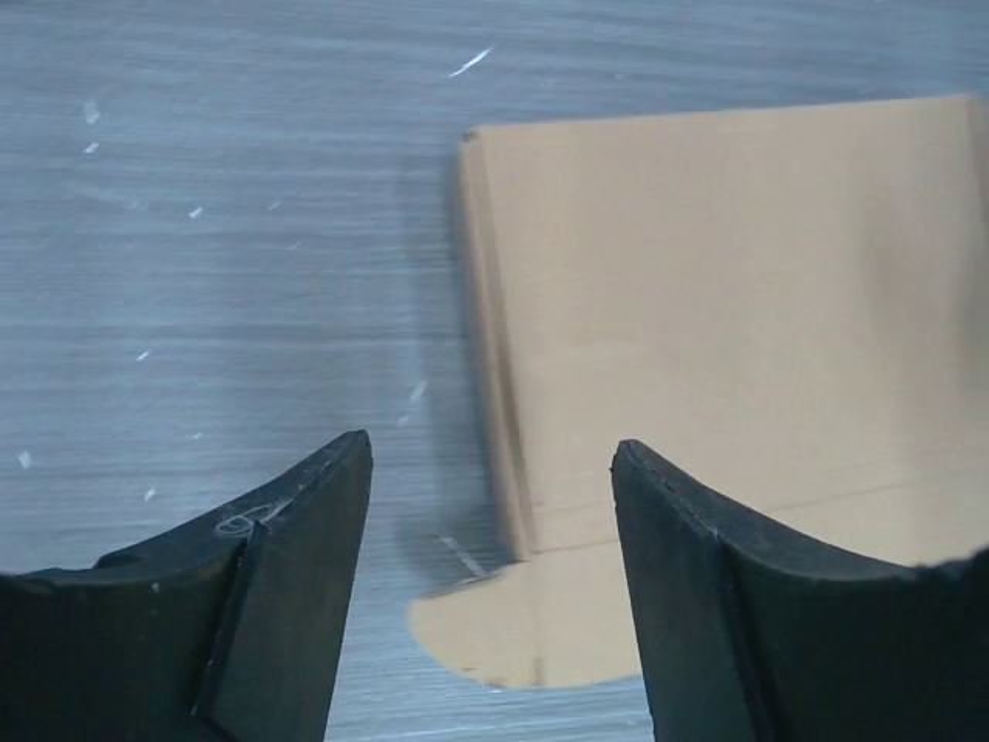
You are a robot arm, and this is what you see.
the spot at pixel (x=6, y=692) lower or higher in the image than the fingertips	lower
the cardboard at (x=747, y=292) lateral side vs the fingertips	right
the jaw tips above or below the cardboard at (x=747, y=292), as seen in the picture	below
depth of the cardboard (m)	0.268
